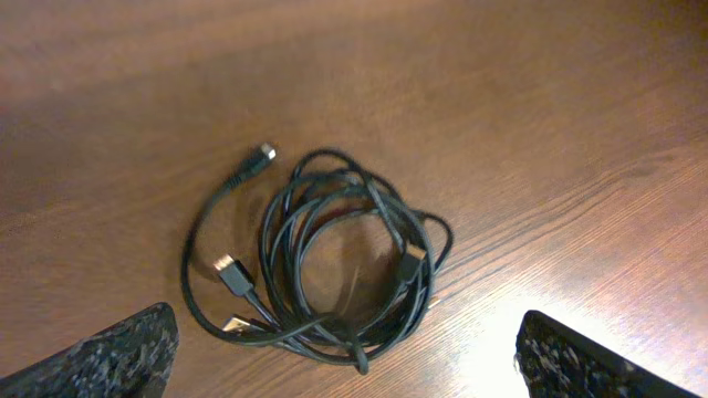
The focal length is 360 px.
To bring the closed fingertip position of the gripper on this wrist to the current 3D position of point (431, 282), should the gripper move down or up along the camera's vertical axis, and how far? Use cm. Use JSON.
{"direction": "down", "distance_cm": 2.8}

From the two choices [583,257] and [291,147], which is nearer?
[291,147]

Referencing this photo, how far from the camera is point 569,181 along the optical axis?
0.378 meters

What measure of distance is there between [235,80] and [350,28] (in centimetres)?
12.6

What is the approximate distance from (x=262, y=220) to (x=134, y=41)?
0.594 ft

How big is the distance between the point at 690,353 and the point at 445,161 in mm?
325

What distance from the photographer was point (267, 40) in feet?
1.056

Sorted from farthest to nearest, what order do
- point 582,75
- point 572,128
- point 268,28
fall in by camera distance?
point 582,75 > point 572,128 > point 268,28

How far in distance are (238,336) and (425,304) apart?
13.4 cm

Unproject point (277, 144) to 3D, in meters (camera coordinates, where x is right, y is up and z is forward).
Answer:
(-0.065, 0.047, 0.300)

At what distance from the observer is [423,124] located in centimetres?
34.6

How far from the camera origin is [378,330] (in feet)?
0.872

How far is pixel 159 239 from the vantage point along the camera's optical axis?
0.258 m

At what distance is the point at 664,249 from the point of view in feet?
1.289

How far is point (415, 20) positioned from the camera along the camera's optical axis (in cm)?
37.5

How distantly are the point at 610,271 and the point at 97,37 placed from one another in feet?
1.683

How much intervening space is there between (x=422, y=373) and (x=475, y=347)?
0.053 metres

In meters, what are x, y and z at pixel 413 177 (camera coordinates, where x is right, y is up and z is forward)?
(0.053, 0.021, 0.328)

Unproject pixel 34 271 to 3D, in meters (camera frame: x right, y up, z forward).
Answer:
(-0.210, -0.047, 0.233)

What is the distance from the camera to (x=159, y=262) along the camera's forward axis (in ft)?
0.834

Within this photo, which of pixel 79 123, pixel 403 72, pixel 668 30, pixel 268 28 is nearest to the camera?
pixel 79 123

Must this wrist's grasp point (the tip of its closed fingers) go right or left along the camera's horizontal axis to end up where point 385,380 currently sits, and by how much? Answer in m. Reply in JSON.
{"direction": "right", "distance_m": 0.025}

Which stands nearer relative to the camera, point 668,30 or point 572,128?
point 572,128

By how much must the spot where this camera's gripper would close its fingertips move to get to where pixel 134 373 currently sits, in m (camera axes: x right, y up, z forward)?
(-0.048, -0.004, -0.017)

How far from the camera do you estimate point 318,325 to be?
0.809 ft

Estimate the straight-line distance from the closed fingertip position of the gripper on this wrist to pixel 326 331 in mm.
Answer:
167
